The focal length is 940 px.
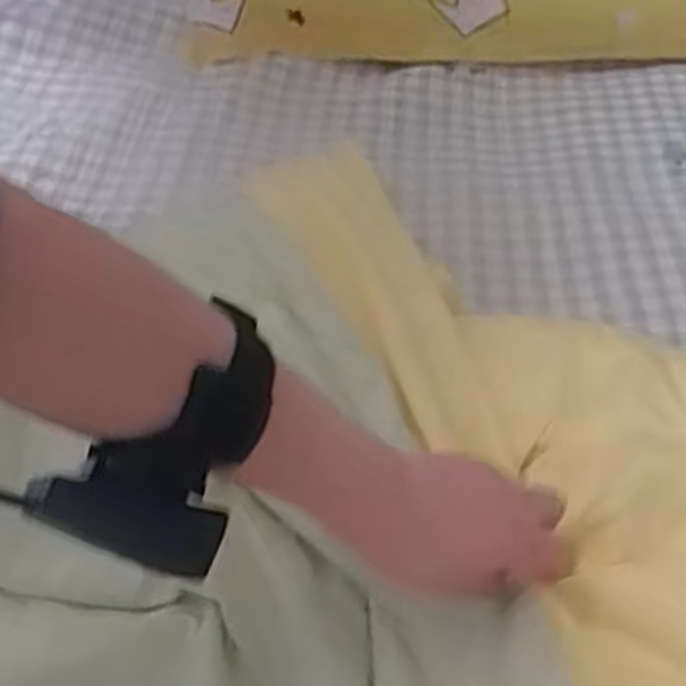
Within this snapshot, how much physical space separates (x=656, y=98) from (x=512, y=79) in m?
0.151

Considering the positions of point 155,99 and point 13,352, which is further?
point 155,99

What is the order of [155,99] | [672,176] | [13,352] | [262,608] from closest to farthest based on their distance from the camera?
1. [13,352]
2. [262,608]
3. [672,176]
4. [155,99]

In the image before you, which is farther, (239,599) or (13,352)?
(239,599)

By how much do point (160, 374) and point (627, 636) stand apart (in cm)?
31.8

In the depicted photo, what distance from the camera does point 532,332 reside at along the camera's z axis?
2.005 feet

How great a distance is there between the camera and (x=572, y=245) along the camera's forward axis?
0.790 m

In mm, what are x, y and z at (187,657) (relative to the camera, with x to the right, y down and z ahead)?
(-80, 166, 501)

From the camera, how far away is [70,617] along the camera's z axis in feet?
1.728

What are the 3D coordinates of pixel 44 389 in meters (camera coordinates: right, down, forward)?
(-0.102, 0.016, 0.340)

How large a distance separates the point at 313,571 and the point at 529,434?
0.504 ft

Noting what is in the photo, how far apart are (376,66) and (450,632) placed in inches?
26.96

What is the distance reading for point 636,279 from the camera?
2.479ft

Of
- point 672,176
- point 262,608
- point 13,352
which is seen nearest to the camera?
point 13,352

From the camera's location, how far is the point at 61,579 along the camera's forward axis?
535 mm

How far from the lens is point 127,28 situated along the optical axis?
1033 millimetres

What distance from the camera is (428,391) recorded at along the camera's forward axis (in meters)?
0.571

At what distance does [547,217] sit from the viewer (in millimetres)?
811

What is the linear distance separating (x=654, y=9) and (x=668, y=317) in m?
0.425

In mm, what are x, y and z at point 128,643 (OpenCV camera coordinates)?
(-112, 160, 511)

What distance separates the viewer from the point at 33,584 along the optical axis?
21.20 inches

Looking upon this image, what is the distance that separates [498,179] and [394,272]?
287 mm

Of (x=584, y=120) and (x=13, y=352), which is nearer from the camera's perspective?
(x=13, y=352)
